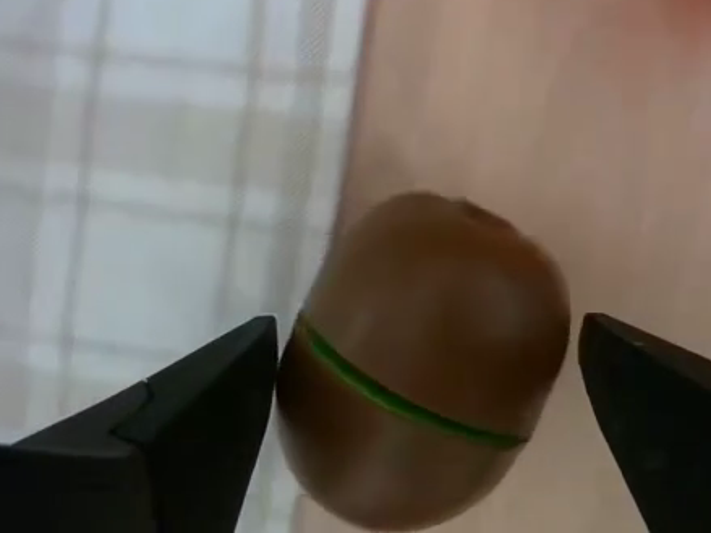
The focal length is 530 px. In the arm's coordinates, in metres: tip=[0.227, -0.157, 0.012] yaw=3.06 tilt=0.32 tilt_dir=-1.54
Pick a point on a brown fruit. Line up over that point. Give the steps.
Brown fruit: at (436, 308)
Spot straight below the gripper: (415, 338)
Offset right in the image ≈ 0.002 m
Offset up in the image ≈ 0.010 m
Image right, in the arm's axes = (cos(yaw), sin(yaw)) = (cos(3.06), sin(3.06)) = (-0.997, 0.082)
Image up, in the arm's axes = (-sin(yaw), cos(yaw)) = (-0.082, -0.997)
Move = offset right × image right + offset up × image up = 0.002 × (-0.997, 0.082) + 0.010 × (-0.082, -0.997) = (-0.003, -0.010) m
Target = tip + move = (0.227, -0.157) + (-0.003, -0.010) = (0.224, -0.167) m
Distance to move = √((-0.003)² + (-0.010)²) = 0.010 m
Lined up already (within 0.02 m)? 0.010 < 0.02, so yes
